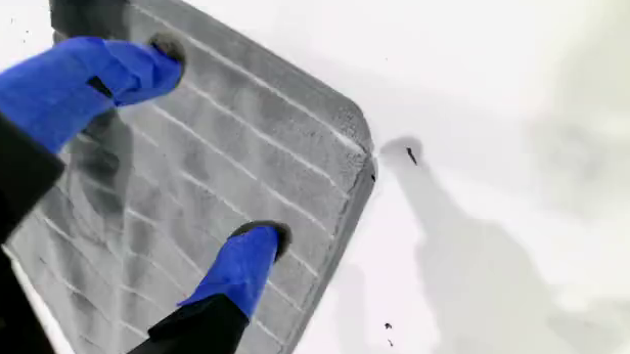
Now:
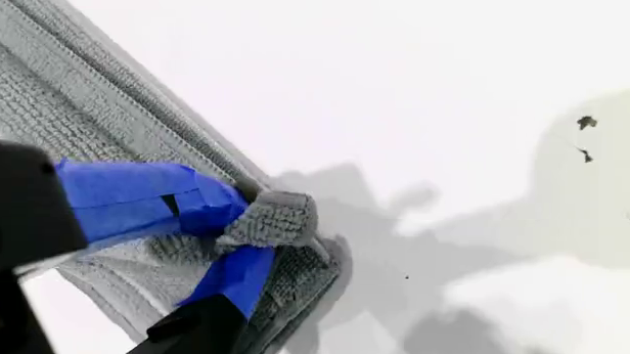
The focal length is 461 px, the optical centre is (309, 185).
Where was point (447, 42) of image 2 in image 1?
[377, 312]
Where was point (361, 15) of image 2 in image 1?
[334, 289]
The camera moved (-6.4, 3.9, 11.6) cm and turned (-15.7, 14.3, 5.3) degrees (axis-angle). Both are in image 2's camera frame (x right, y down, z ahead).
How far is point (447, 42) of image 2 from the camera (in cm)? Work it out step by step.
In image 1: (377, 312)
Lens distortion: small
With the camera's turn undone = (377, 312) rotated by (15.7, -14.3, -5.3) degrees = (266, 180)
Shift in x = 266 - 447 = -181 px
Pixels from centre = 266 - 309 = -43 px
Depth = (focal length × move right - pixels from centre × move ahead) / shift = (461 × (-6.4) - (-43) × 11.6) / (-181) = (-2950.4 - (-498.8)) / (-181) = -2451.6 / (-181) = 13.5 cm
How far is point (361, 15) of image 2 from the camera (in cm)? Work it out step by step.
In image 1: (334, 289)
Lens distortion: small
With the camera's turn undone = (334, 289) rotated by (15.7, -14.3, -5.3) degrees = (222, 164)
Shift in y = 164 - 15 = 149 px
Pixels from centre = 164 - 185 = -21 px
Depth = (focal length × move down - pixels from centre × move ahead) / shift = (461 × 3.9 - (-21) × 11.6) / 149 = (1797.9 - (-243.6)) / 149 = 2041.5 / 149 = 13.7 cm
